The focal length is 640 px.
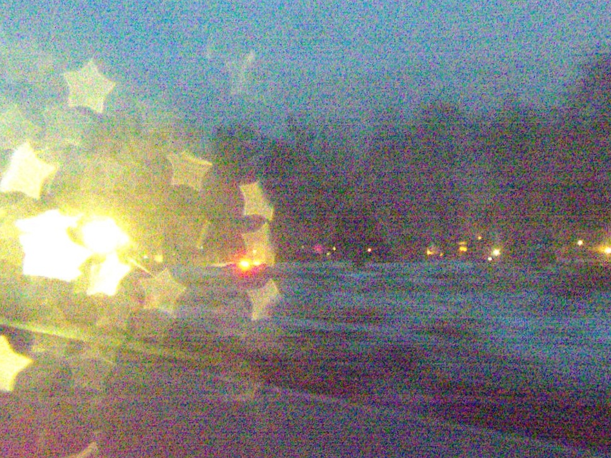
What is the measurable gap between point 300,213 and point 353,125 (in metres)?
13.0

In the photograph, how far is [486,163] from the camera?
63798 mm

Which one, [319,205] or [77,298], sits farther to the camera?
[319,205]

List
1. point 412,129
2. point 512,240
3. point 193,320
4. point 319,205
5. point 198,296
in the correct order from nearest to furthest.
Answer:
point 193,320 → point 198,296 → point 512,240 → point 412,129 → point 319,205

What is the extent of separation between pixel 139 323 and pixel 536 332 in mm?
5463

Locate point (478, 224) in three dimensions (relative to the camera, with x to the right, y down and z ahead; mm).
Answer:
(9463, -239, 35383)

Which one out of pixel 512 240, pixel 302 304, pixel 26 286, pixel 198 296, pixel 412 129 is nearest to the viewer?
pixel 302 304

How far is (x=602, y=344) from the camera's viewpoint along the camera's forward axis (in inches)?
291

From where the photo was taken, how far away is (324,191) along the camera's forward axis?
3035 inches

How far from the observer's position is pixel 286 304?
12135 mm

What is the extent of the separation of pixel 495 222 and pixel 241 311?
26.9m

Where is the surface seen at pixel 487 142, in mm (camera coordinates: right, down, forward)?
(18014, -8271, 64063)

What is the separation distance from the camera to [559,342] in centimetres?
780

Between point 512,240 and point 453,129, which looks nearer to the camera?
point 512,240

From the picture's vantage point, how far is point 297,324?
862 cm

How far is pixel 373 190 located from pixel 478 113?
44.9 ft

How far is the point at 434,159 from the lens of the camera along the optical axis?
235 feet

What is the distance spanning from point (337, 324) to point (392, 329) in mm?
843

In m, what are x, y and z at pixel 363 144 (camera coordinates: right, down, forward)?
(6.96, -9.80, 77.43)

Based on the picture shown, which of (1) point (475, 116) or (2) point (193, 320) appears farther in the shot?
(1) point (475, 116)

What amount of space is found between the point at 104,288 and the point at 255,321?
8.58 metres

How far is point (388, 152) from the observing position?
66357 millimetres

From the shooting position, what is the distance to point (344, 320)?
9166mm
